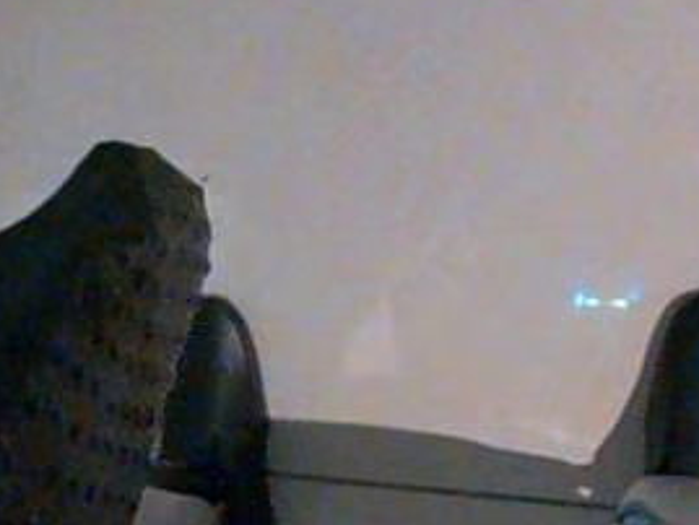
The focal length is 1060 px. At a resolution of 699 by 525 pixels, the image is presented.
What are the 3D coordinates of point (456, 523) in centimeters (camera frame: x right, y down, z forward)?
(6.8, 16.3, 68.1)

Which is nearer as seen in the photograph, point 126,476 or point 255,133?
point 126,476

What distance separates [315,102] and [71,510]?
0.619m

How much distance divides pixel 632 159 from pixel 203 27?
0.982 ft

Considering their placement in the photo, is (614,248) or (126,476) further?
(614,248)

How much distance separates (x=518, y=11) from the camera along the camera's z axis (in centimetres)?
63.4

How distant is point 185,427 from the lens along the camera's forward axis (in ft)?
2.274

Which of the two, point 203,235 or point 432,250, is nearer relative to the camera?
point 203,235

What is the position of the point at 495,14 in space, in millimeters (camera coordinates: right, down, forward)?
(90, -156, 639)

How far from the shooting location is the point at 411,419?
2.244 feet

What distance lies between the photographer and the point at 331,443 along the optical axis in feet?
2.307

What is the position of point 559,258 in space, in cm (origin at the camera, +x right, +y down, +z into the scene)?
(13.0, -0.2, 64.2)

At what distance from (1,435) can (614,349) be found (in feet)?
1.961

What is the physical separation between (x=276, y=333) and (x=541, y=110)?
0.750ft

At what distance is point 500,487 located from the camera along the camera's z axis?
669 millimetres

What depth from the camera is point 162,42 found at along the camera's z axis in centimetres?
71.6

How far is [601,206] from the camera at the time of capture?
0.630m

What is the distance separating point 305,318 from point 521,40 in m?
0.229

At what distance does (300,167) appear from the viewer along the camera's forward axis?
27.29 inches

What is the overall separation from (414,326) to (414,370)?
0.092 feet

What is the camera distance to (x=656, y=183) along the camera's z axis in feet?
2.026
